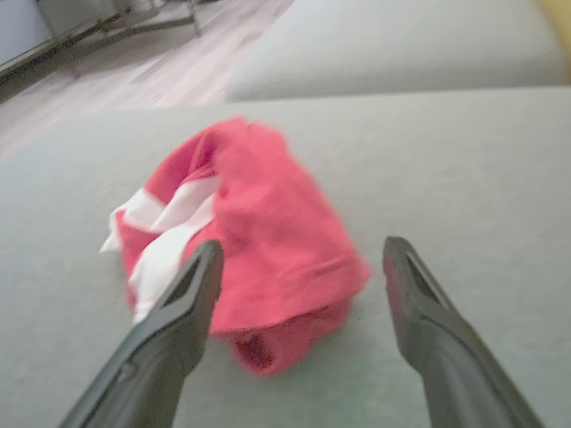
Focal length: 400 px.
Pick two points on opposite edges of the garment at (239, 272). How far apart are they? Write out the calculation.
Real span: about 14.0 cm
Opposite edges: (162, 162), (300, 358)
Apparent span = sqrt((300 - 162)^2 + (358 - 162)^2) = 240 px
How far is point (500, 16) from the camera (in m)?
0.644
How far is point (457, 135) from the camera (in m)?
0.347
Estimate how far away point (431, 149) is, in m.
0.338
